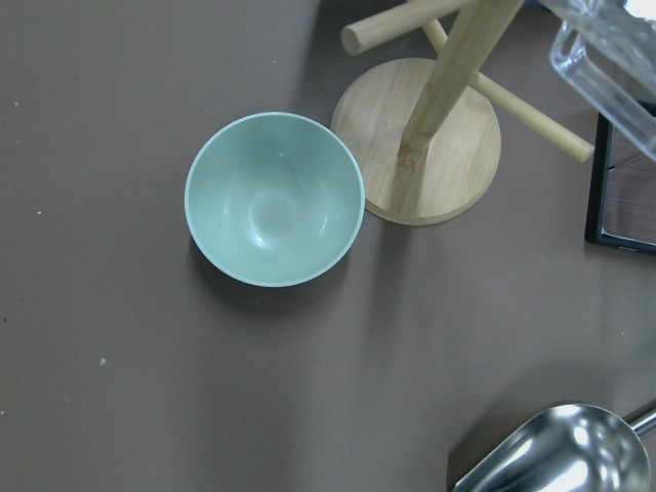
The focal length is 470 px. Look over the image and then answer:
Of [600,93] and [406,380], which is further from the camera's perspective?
[406,380]

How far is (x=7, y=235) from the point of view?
15.83 inches

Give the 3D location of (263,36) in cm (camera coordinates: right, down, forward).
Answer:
(-6.0, -19.2, 43.7)

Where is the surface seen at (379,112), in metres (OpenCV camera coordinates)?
(0.044, -0.116, 0.417)

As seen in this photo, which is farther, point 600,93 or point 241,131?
point 241,131

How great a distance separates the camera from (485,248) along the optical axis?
16.31 inches

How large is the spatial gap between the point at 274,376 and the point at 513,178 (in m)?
0.271

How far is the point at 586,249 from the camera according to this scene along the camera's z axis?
1.369 feet

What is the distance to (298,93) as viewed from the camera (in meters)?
0.430

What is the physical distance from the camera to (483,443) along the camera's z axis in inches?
15.42

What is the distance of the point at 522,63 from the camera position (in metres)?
0.441

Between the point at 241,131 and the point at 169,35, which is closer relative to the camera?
the point at 241,131

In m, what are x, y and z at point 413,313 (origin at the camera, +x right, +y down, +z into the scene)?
(0.072, 0.058, 0.404)

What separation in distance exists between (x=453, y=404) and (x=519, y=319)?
9.2 cm

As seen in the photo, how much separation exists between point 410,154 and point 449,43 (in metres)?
0.152

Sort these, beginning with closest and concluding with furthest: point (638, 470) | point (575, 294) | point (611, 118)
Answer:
point (611, 118), point (638, 470), point (575, 294)

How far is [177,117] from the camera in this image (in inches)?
16.64

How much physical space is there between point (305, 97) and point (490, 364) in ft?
0.930

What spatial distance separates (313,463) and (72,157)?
33.2 cm

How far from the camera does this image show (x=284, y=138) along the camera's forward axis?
38.3cm

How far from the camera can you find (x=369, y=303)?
15.88 inches

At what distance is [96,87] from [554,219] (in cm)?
42.4

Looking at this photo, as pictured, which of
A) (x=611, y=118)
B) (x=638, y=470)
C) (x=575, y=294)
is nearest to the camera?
(x=611, y=118)
